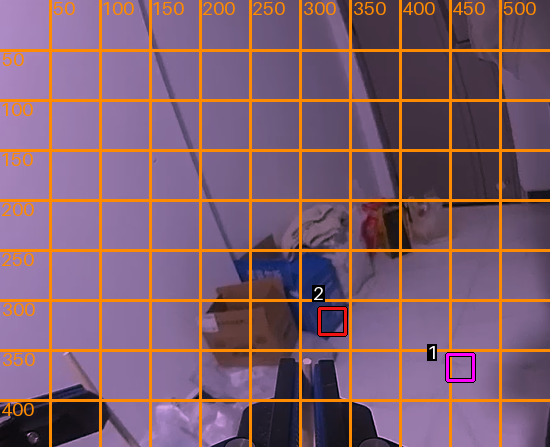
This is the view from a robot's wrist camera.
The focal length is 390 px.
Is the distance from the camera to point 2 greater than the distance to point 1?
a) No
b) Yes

b)

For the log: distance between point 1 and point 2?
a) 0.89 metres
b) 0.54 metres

b)

